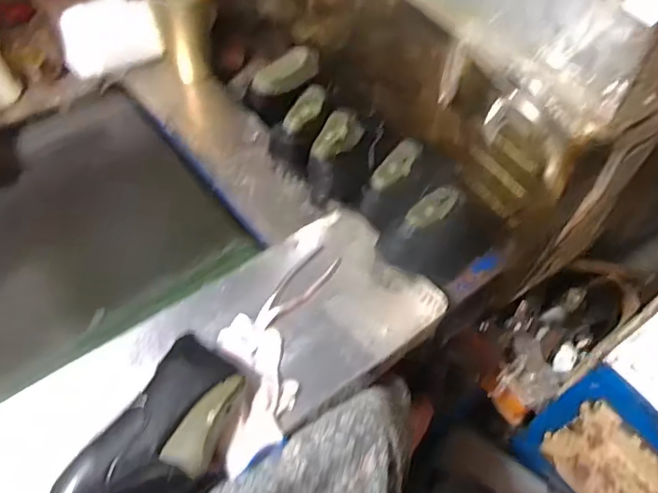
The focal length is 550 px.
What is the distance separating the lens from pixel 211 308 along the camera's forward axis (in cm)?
71.8

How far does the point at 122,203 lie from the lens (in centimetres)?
103.7

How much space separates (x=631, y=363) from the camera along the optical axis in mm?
814

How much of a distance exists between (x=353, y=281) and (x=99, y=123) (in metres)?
0.55

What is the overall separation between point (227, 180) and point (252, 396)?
1.193 feet

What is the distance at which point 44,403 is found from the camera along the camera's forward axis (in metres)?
0.66

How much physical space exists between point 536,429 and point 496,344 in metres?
0.19

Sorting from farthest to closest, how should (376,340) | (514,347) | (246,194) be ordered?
(514,347)
(246,194)
(376,340)

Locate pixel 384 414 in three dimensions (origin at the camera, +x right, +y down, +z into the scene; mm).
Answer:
(66, 196, 643)

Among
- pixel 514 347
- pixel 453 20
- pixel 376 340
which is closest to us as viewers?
pixel 453 20

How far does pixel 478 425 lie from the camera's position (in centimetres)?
136.1

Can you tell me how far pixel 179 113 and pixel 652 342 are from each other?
87.1 centimetres

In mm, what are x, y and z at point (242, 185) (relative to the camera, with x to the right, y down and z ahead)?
(-131, -94, 862)

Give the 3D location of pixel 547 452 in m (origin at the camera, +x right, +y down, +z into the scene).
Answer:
(0.445, 0.420, 1.104)

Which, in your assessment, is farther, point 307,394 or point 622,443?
point 622,443

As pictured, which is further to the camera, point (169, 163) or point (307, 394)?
point (169, 163)

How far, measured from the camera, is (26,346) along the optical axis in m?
1.00

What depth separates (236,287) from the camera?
0.74m

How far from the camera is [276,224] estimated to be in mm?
832

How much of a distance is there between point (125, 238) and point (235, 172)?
0.31 metres

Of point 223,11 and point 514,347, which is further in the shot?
point 514,347

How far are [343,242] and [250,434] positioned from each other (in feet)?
0.98

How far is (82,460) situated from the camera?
1.783 ft
